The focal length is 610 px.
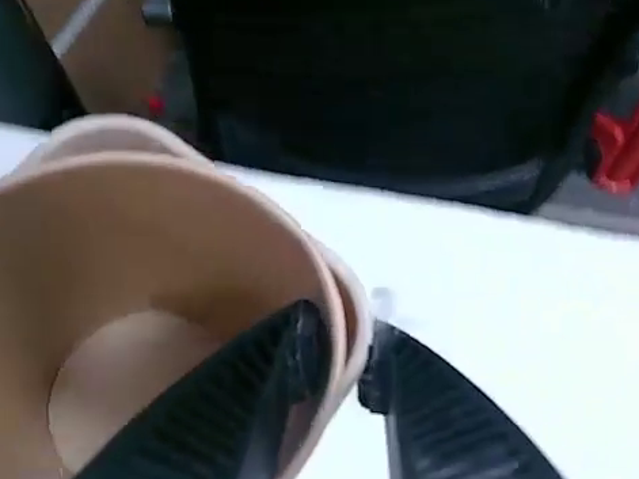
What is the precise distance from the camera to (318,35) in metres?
0.511

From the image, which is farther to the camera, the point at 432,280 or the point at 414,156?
the point at 414,156

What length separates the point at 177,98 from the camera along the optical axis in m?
1.350

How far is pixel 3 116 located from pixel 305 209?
913mm

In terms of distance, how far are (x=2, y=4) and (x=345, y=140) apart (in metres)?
0.665

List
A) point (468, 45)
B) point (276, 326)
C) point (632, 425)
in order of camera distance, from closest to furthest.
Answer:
1. point (276, 326)
2. point (632, 425)
3. point (468, 45)

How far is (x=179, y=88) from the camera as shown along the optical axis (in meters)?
1.366

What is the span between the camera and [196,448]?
0.300 feet

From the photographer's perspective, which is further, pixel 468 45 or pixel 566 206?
pixel 566 206

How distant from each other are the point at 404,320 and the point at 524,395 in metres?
0.061

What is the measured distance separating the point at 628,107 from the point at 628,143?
7.1 centimetres

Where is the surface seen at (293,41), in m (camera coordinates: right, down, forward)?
(-0.022, -0.169, 0.521)

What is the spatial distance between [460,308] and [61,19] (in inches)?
39.53

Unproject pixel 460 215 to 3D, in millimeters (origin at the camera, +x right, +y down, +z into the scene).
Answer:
(74, -13, 317)

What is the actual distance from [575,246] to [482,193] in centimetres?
35.8

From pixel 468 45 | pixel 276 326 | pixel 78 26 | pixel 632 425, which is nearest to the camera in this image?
pixel 276 326

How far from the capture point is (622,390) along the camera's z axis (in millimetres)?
269

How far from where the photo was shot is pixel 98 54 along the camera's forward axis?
1.178m

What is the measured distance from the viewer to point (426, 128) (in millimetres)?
598

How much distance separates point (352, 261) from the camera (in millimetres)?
298

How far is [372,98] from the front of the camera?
0.567m

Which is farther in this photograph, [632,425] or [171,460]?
[632,425]

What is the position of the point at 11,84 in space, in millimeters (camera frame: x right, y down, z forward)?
(-505, -255, 1041)
